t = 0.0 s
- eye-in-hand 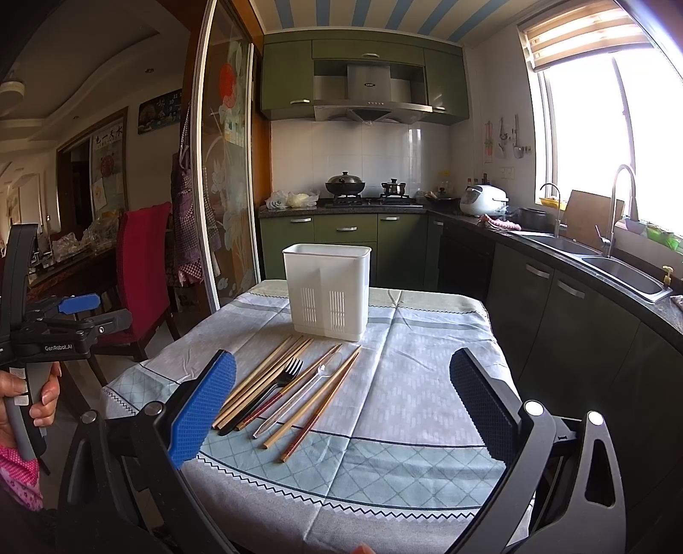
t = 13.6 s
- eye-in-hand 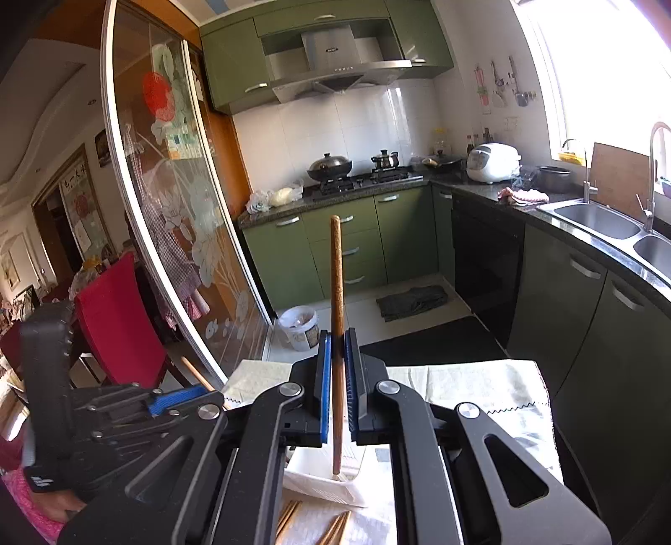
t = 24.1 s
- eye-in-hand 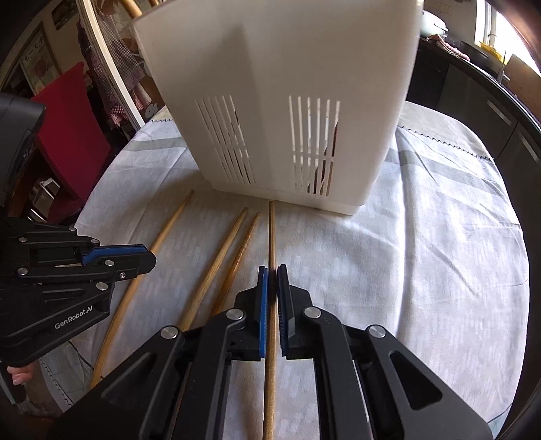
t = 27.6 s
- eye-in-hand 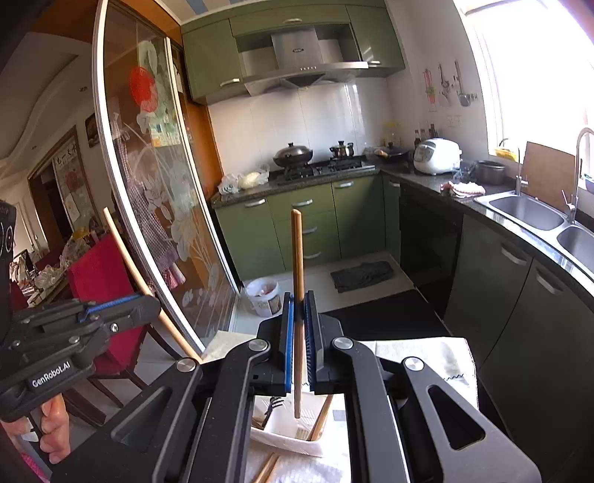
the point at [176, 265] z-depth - 0.992 meters.
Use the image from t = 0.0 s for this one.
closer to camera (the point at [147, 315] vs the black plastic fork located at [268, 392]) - The black plastic fork located at [268, 392].
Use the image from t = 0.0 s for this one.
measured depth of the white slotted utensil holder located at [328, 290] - 0.429 meters.
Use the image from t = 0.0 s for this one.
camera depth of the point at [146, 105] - 1.765 meters.
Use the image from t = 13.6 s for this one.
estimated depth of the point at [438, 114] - 1.755 meters.
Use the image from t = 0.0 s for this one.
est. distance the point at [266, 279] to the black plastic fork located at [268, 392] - 1.738 meters.
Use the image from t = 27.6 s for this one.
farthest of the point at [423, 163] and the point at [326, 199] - The point at [326, 199].
